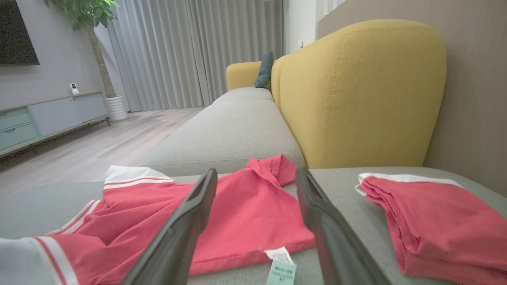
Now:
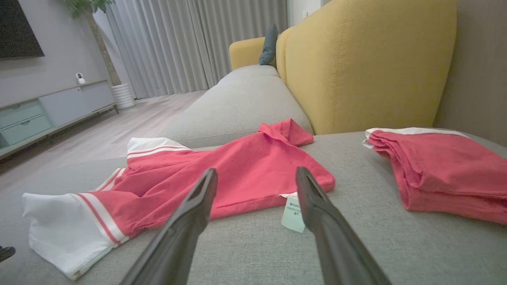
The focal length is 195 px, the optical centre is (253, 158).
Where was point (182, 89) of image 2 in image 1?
[177, 105]
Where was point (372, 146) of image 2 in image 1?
[365, 194]
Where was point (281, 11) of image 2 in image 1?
[278, 38]
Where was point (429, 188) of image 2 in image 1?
[427, 254]
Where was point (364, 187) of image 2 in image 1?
hidden
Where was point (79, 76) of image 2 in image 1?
[73, 87]
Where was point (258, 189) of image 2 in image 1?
[242, 240]
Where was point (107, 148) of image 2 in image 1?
[93, 162]
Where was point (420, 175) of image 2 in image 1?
[417, 239]
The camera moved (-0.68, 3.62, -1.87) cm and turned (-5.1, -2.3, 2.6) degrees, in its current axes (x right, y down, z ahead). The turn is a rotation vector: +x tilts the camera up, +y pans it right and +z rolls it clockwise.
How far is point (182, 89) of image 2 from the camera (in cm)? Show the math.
Same point in image 1: (177, 105)
Lens distortion: small
With the camera's turn undone = (177, 105) rotated by (5.1, 2.3, -2.6) degrees = (181, 90)
Disparity in x = 181 - 182 = -1 px, too small to triangulate
Estimated depth ≈ 376.7 cm
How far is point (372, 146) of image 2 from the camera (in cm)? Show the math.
Same point in image 1: (365, 194)
Lens distortion: small
With the camera's turn undone = (365, 194) rotated by (5.1, 2.3, -2.6) degrees = (375, 172)
Disparity in y = 172 - 146 = 26 px
Pixels from centre = 172 - 158 = 14 px
Depth = (focal length × move down - pixels from centre × move ahead) / disparity = (195 × 3.62 - 14 × (-1.87)) / 26 = (705.9 - (-26.18)) / 26 = 732.08 / 26 = 28.2 cm
